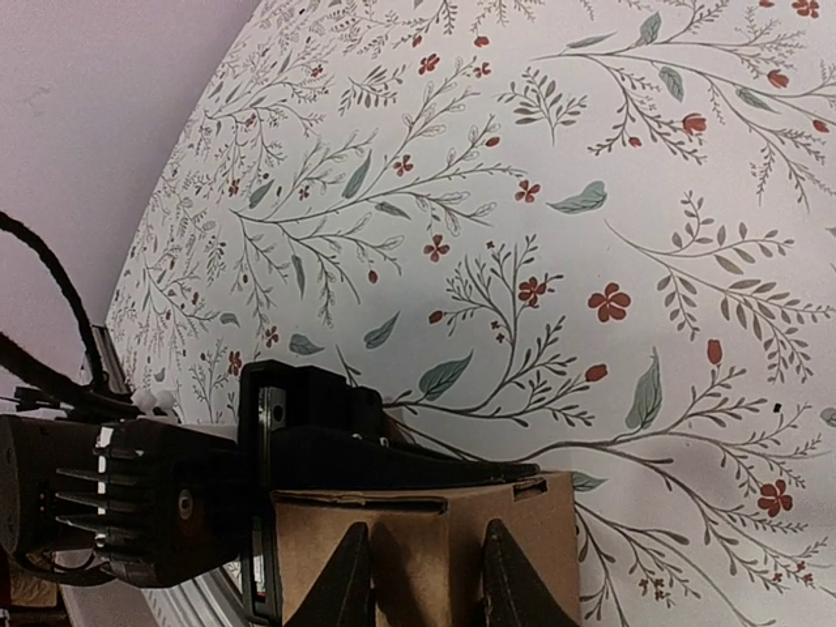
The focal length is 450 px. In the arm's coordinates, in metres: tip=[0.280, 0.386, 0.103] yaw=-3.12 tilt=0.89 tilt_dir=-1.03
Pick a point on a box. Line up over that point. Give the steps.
Box: at (425, 534)
Where the gripper would land: (425, 540)
Gap right in the image ≈ 0.005 m
Gap up in the image ≈ 0.003 m
Image right, in the arm's axes = (cos(yaw), sin(yaw)) = (cos(-3.12), sin(-3.12)) = (-1.000, -0.022)
Image up, in the arm's axes = (-sin(yaw), cos(yaw)) = (0.022, -1.000)
Move = gap right · image right + gap up · image up = 0.005 · (-1.000, -0.022) + 0.003 · (0.022, -1.000) = (-0.005, -0.003) m
Goal = tip + move = (0.280, 0.386) + (-0.005, -0.003) = (0.275, 0.383) m
Distance to move = √((-0.005)² + (-0.003)²) = 0.006 m
Already lined up (within 0.02 m)? 0.006 < 0.02, so yes
